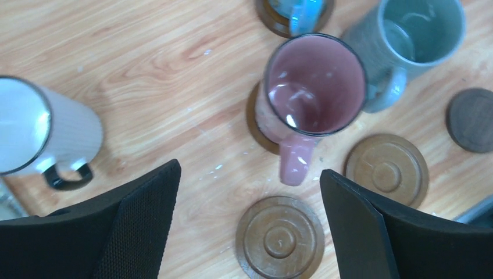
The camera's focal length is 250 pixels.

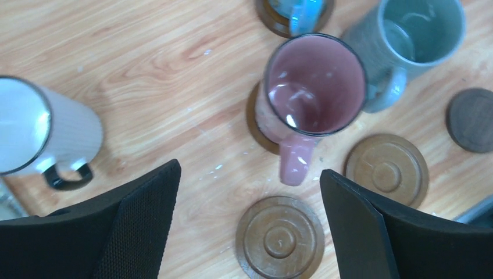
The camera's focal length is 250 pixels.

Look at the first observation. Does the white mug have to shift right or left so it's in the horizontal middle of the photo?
Right.
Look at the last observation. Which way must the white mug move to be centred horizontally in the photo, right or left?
Right.
